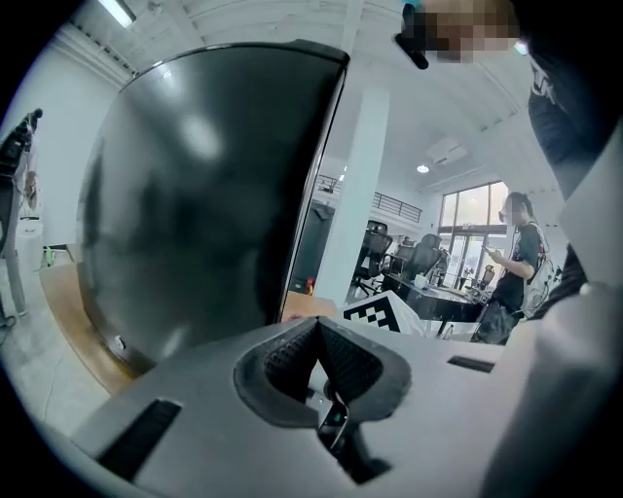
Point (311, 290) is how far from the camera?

1.41m

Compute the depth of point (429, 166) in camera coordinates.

4.66m

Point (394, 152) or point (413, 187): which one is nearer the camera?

point (394, 152)

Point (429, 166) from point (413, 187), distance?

1.74m

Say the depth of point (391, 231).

6.74m

